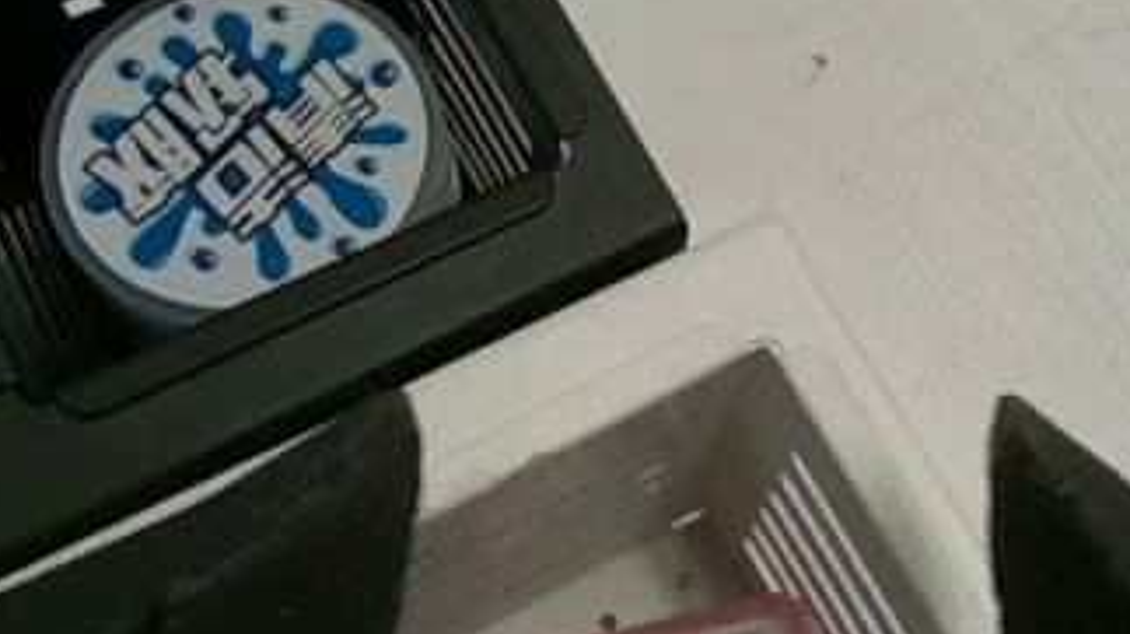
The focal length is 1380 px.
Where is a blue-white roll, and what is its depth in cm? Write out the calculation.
Position in the image: (246, 131)
Opposite edges: (49, 215), (415, 56)
Size in the image = sqrt((415 - 49)^2 + (215 - 56)^2) = 399 px
Actual size ≈ 6.3 cm
Distance from the camera = focal length * actual size / size in the image = 1380 * 6.3 / 399 = 21.8 cm
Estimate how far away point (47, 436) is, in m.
0.17
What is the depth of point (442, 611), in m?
0.23
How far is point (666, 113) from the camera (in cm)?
34.0
